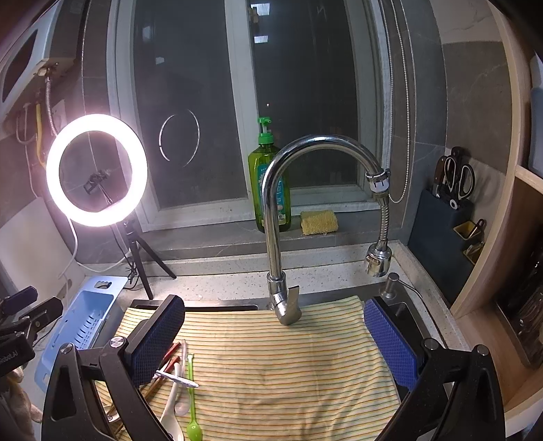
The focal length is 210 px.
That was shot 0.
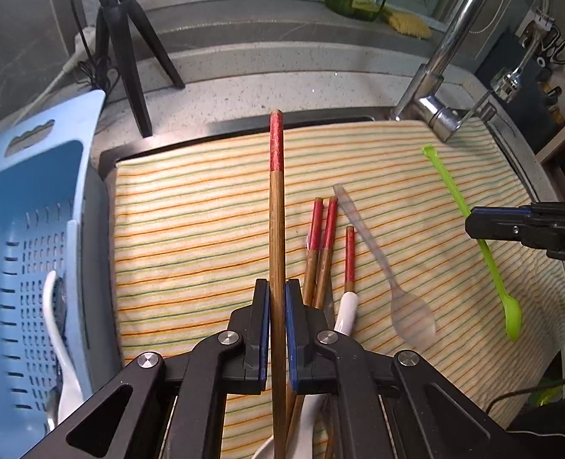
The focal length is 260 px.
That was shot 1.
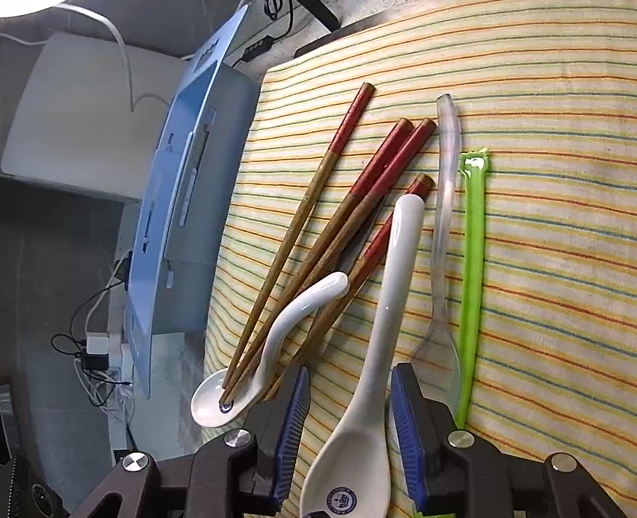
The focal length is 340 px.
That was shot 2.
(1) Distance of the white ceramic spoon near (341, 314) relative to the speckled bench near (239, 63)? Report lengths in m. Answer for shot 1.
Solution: Just about 0.331m.
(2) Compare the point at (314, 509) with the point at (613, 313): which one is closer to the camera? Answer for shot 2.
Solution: The point at (613, 313) is in front.
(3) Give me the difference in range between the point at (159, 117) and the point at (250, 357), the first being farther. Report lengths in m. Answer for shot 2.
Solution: It's 0.336m farther away.
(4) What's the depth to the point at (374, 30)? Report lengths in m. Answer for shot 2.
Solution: The point at (374, 30) sits about 0.187m away.
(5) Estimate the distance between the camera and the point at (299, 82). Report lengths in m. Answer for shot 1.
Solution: 0.336m, roughly.
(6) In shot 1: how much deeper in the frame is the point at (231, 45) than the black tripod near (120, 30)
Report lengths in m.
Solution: It's 0.123m farther away.
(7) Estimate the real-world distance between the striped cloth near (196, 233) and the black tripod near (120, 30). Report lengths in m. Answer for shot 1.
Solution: 0.212m
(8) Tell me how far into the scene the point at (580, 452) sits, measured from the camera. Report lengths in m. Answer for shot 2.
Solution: Maybe 0.075m.
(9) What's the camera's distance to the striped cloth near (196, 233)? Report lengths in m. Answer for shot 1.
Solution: I'd say 0.187m.
